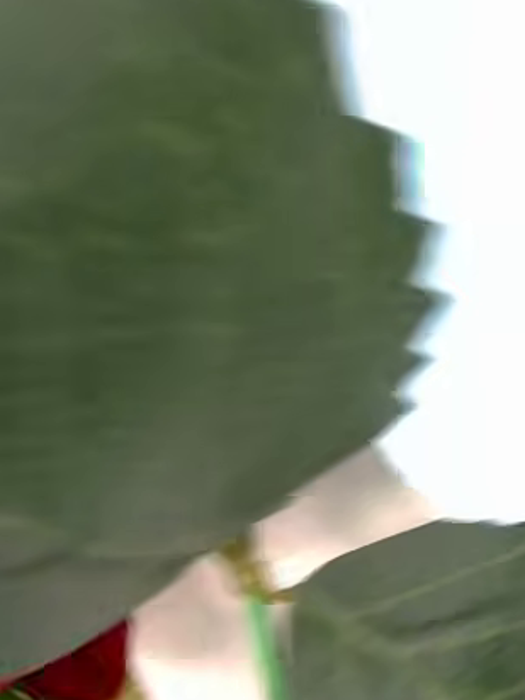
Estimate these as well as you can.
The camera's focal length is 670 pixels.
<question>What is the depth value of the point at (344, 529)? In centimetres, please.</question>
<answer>13.0 centimetres.</answer>
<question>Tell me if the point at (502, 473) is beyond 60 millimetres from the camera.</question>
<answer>Yes.</answer>
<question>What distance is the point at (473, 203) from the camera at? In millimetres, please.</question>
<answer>I'd estimate 114 millimetres.</answer>
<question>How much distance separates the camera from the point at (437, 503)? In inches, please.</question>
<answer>The camera is 5.0 inches from the point at (437, 503).</answer>
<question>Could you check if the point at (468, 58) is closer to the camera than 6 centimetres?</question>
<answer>No.</answer>
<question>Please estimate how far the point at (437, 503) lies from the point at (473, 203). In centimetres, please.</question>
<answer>Straight line: 5.6 centimetres.</answer>
